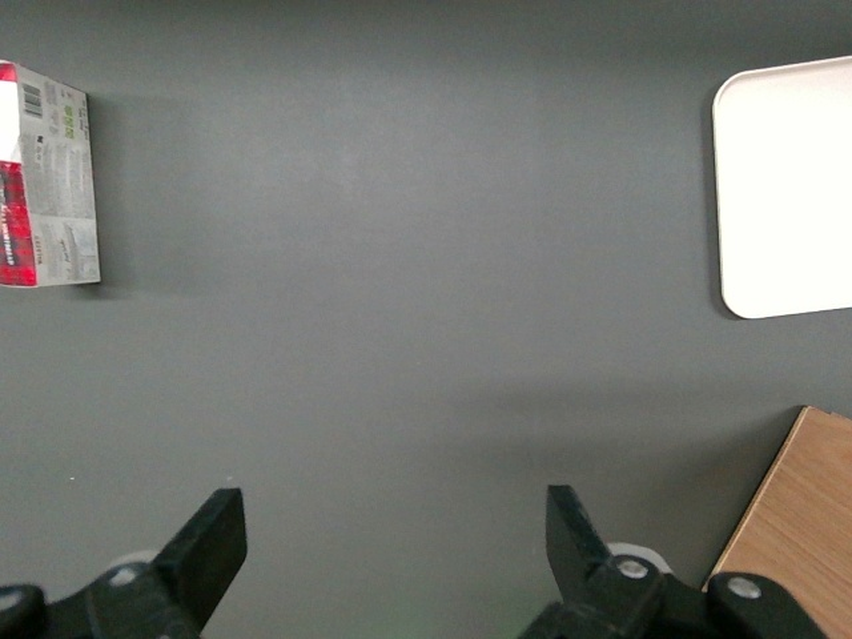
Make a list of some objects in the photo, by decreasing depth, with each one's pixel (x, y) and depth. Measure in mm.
- white tray: [783, 135]; 554 mm
- red and white box: [48, 232]; 531 mm

